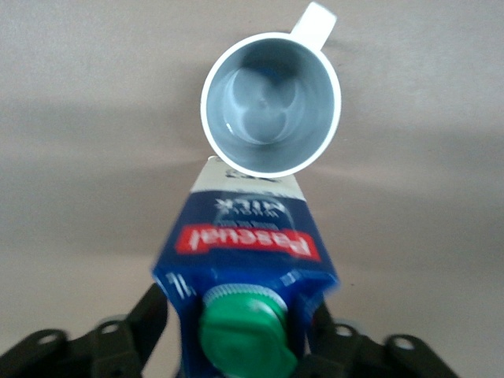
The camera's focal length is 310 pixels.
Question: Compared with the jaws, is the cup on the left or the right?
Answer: right

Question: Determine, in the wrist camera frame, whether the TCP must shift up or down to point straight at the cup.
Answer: up

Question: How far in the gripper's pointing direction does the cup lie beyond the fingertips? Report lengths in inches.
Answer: 4

